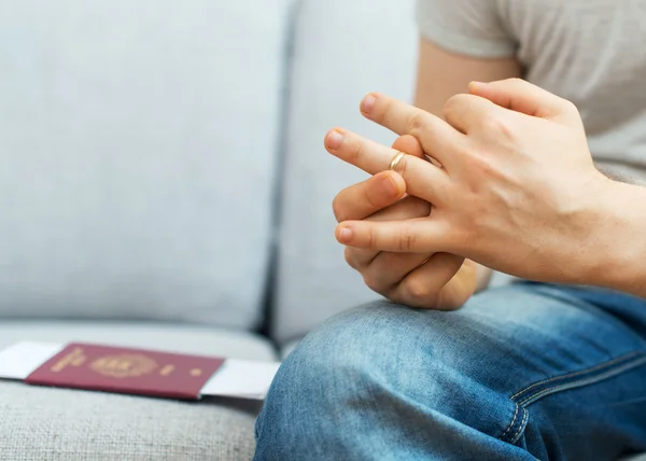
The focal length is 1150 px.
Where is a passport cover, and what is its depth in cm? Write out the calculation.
Pixel: (126, 371)
Endpoints: (31, 373), (212, 375)
Size in the image = √((212 - 31)² + (375 - 373)²) = 181 px
True size ≈ 12.2 cm
Depth = focal length · true size / size in the image = 1150 · 12.2 / 181 = 77.5 cm
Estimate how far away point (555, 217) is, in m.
0.584
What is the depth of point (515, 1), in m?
0.740
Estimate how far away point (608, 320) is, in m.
0.740
